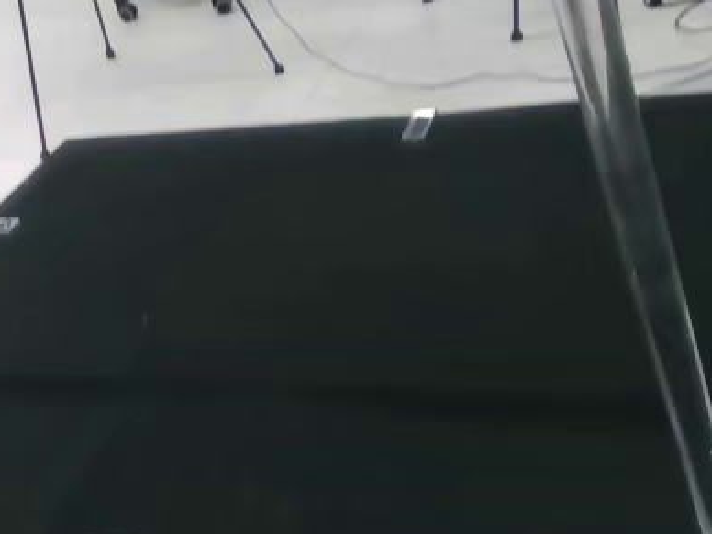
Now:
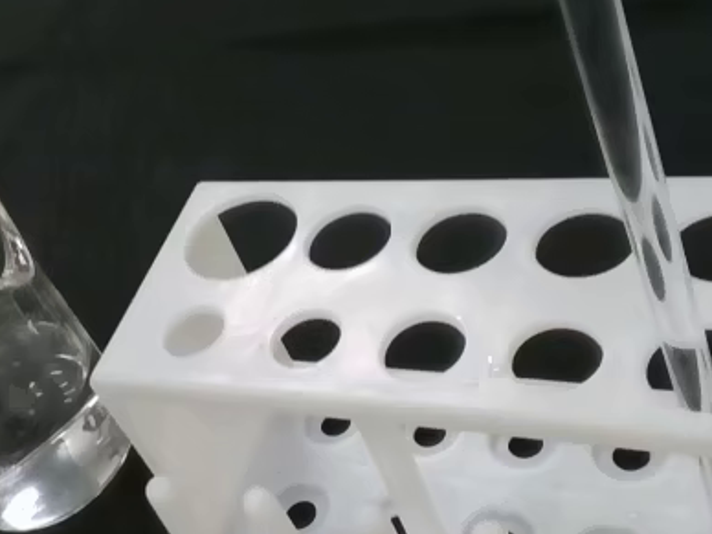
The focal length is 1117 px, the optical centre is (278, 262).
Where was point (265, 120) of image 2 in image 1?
[333, 468]
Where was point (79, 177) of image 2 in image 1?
[170, 502]
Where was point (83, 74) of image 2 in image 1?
[170, 401]
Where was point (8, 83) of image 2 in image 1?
[102, 401]
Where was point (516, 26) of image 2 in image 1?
[546, 411]
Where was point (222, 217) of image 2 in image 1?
out of view
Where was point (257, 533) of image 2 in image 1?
out of view
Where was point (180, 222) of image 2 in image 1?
out of view
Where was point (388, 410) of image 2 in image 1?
out of view
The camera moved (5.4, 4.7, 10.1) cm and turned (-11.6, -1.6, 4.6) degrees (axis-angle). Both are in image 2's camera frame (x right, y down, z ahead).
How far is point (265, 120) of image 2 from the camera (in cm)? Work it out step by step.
Same point in image 1: (333, 468)
Lens distortion: small
Without the rotation = (333, 468) rotated by (11.6, 1.6, -4.6) degrees = (370, 234)
Disparity in y = 234 - 120 = 114 px
Pixels from centre = 234 - 262 = -28 px
Depth = (focal length * move down - pixels from centre * move ahead) / disparity = (1117 * 4.7 - (-28) * 10.1) / 114 = (5249.9 - (-282.8)) / 114 = 5532.7 / 114 = 48.5 cm
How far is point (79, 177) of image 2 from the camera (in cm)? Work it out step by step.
Same point in image 1: (170, 502)
Lens distortion: small
Without the rotation = (170, 502) rotated by (11.6, 1.6, -4.6) degrees = (214, 279)
Disparity in x = 214 - 79 = 135 px
Pixels from centre = 214 - 278 = -64 px
Depth = (focal length * move right - pixels from centre * move ahead) / disparity = (1117 * 5.4 - (-64) * 10.1) / 135 = (6031.8 - (-646.4)) / 135 = 6678.2 / 135 = 49.5 cm
